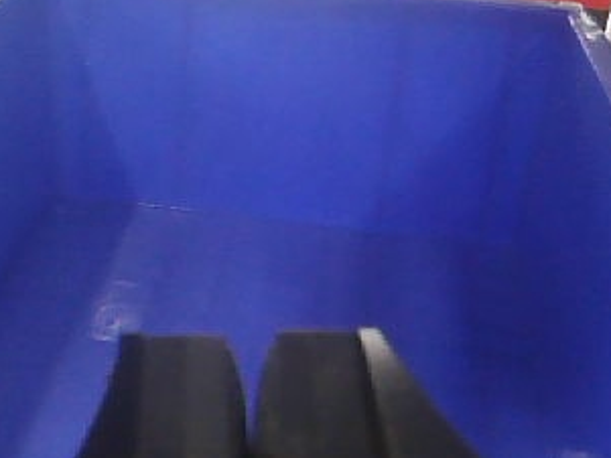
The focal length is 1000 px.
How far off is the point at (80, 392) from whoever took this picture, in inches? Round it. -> 20 in
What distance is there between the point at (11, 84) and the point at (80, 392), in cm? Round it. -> 18 cm
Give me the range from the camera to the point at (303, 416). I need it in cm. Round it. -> 10 cm
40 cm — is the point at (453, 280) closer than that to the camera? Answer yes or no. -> No
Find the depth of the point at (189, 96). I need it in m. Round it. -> 0.64 m
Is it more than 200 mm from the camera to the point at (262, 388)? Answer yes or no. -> No
